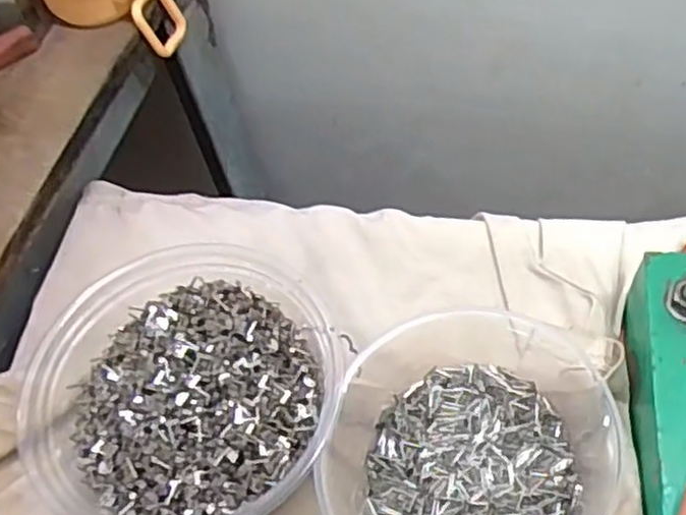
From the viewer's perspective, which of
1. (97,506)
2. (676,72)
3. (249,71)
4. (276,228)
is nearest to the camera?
(97,506)

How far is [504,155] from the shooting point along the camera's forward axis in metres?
0.621

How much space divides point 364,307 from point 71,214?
0.629 feet

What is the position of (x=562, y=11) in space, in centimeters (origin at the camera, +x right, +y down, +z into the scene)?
(14.3, -16.0, 47.8)

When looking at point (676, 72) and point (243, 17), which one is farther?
point (243, 17)

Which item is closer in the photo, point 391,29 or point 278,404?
point 278,404

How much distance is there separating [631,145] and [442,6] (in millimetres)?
182

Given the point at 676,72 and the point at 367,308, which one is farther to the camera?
the point at 676,72

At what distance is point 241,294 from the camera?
1.174 ft

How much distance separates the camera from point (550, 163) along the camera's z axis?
603 mm

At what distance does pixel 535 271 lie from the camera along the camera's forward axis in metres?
0.389

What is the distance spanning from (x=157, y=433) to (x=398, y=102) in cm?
37.2

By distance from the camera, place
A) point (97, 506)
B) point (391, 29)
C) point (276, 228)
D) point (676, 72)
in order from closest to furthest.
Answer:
1. point (97, 506)
2. point (276, 228)
3. point (676, 72)
4. point (391, 29)

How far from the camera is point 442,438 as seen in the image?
32.6 cm

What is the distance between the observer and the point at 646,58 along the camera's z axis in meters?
0.488

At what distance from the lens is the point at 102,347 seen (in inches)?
14.00

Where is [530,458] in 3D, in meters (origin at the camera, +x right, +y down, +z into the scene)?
(0.081, 0.086, 0.310)

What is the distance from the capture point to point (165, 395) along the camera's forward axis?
32.2 centimetres

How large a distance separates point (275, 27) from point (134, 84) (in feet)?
0.382

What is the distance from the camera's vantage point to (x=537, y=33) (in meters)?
0.499

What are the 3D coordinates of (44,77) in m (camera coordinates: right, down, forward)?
(-0.173, -0.105, 0.461)

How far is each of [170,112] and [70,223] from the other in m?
0.189

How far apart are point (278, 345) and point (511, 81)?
30.6 cm
